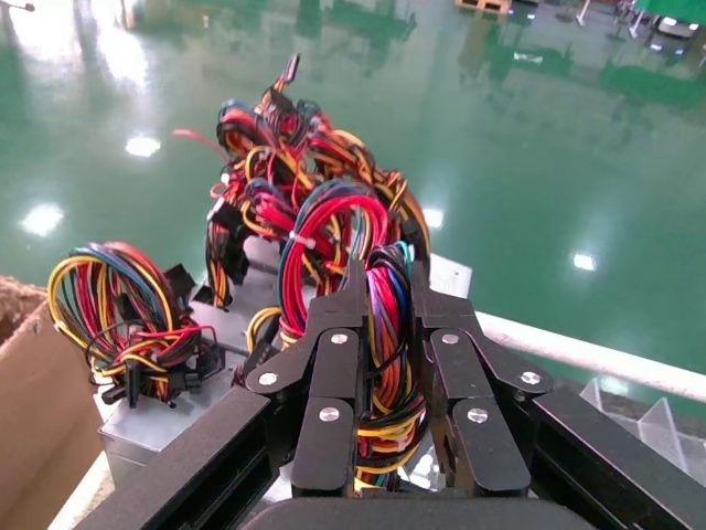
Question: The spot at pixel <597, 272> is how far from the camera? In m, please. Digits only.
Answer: 2.221

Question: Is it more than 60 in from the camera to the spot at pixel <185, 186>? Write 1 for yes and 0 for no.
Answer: 1

